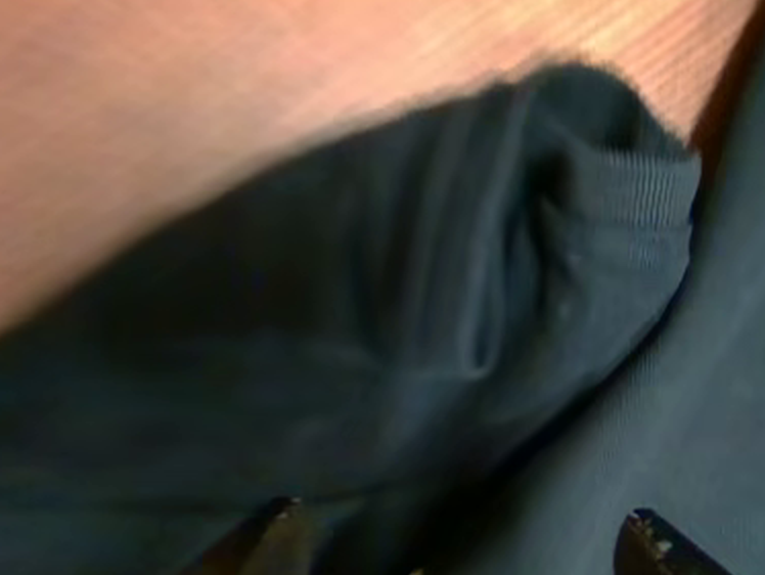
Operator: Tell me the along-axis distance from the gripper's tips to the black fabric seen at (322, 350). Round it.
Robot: 8 cm
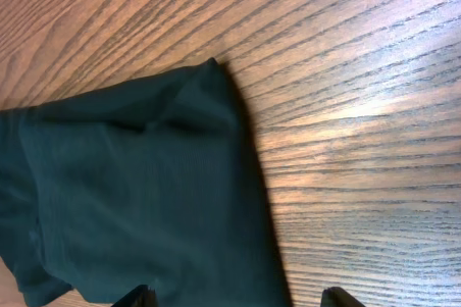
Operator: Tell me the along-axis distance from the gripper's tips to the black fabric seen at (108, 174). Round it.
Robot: 14 cm
